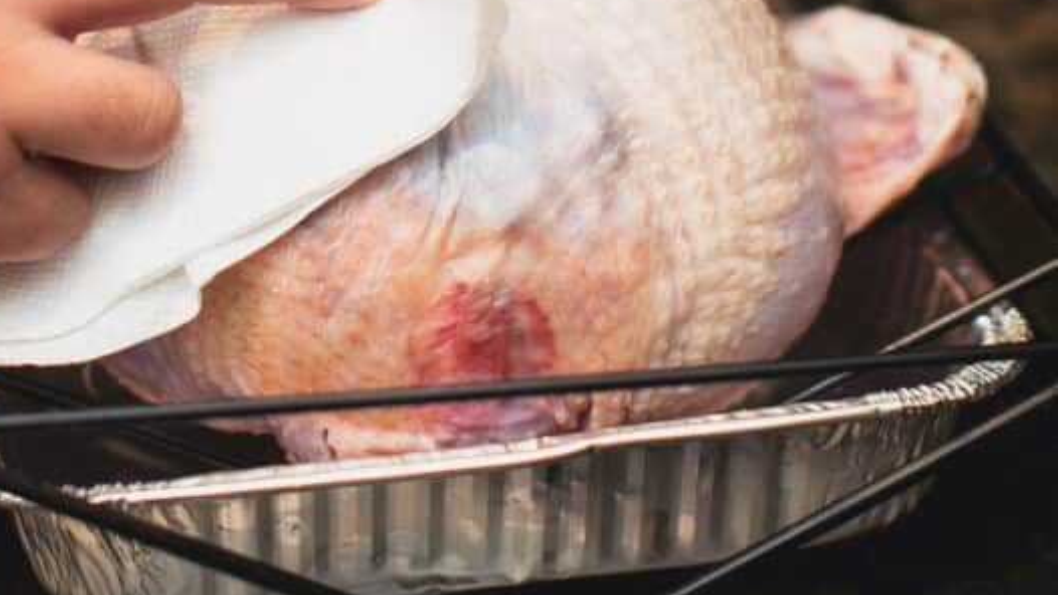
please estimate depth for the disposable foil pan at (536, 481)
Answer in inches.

26

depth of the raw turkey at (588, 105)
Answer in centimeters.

68

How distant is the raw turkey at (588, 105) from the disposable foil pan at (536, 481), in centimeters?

8

